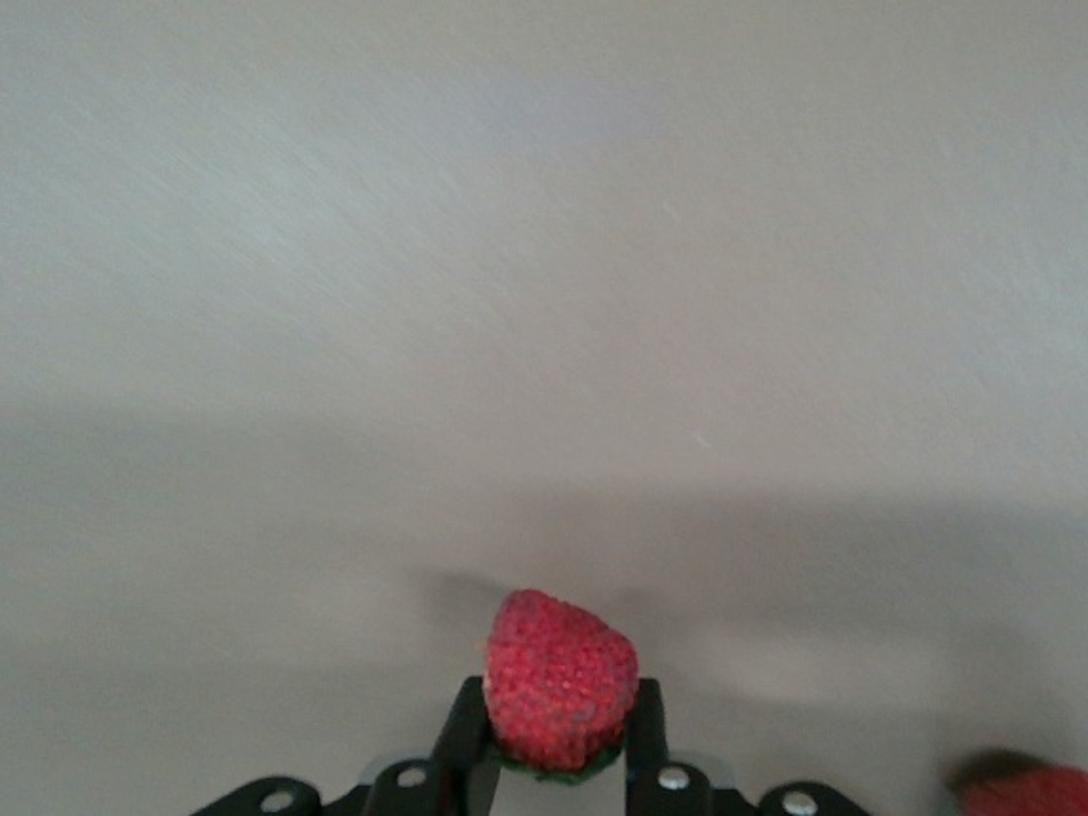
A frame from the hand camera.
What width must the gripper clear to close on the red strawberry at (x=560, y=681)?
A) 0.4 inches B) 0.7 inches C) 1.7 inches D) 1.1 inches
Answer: D
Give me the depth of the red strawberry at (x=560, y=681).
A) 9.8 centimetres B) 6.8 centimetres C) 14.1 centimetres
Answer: C
